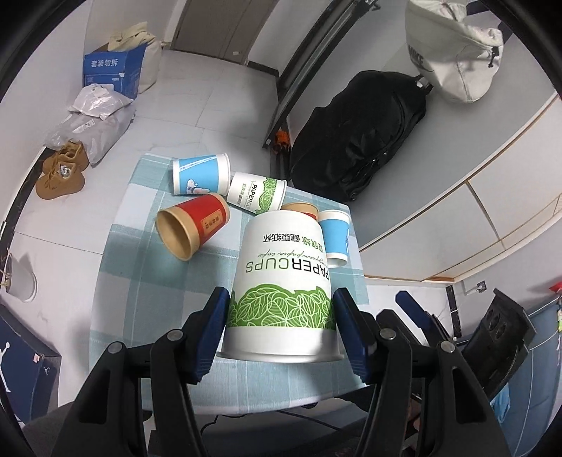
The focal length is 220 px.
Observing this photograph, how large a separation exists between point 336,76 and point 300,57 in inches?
41.33

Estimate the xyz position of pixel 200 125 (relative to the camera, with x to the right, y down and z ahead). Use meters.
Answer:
(-0.428, -0.607, 0.985)

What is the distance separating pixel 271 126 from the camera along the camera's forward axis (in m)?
1.079

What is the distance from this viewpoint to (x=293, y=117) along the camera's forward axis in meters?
1.148

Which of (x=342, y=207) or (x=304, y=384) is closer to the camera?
(x=304, y=384)

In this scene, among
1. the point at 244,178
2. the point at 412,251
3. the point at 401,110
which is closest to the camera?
the point at 244,178

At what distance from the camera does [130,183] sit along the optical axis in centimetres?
26.6

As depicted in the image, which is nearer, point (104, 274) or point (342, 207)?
point (104, 274)

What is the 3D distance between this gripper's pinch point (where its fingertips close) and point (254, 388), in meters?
0.179

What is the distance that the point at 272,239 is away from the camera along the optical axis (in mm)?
109

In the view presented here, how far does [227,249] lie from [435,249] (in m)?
0.728

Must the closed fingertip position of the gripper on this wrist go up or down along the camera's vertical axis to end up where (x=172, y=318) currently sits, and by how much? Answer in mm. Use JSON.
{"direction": "down", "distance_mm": 59}

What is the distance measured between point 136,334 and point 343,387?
29.8 cm

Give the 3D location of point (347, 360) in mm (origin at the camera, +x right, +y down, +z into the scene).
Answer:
(107, 192, 293)

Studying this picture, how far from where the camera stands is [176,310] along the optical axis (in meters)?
0.229

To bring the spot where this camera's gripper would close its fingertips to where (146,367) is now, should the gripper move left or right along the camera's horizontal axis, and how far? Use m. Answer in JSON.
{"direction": "left", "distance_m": 0.051}

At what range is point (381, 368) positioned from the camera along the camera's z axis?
6.2 centimetres

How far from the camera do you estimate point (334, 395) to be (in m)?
0.256

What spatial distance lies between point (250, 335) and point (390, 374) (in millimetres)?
57

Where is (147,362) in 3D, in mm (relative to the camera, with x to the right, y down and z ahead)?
(-52, 48, 63)

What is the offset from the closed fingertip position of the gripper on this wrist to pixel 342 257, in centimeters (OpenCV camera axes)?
(9.7, -0.7, 19.5)

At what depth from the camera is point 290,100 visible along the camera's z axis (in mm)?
847

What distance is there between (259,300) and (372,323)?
0.050 metres

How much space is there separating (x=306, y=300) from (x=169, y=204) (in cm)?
27.3

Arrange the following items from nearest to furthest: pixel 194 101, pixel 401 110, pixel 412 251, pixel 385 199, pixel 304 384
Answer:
pixel 304 384 < pixel 401 110 < pixel 385 199 < pixel 412 251 < pixel 194 101

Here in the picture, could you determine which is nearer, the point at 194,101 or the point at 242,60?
the point at 194,101

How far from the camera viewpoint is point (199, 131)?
0.964m
